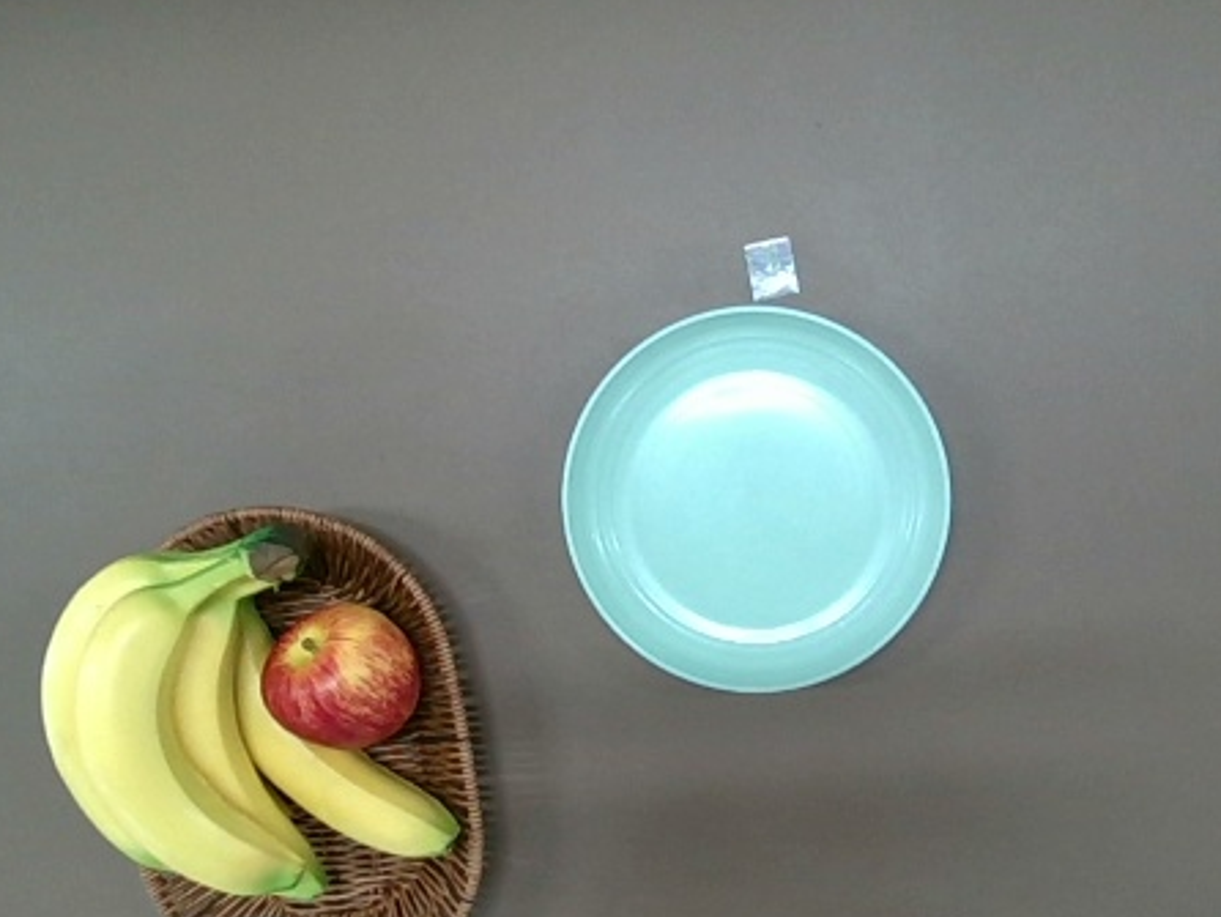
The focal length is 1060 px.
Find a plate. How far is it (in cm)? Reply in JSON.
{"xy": [754, 477], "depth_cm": 55.7}
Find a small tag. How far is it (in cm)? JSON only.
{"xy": [770, 266], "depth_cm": 55.0}
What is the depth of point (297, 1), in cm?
56.4
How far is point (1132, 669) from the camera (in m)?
0.549
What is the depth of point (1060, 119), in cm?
52.7
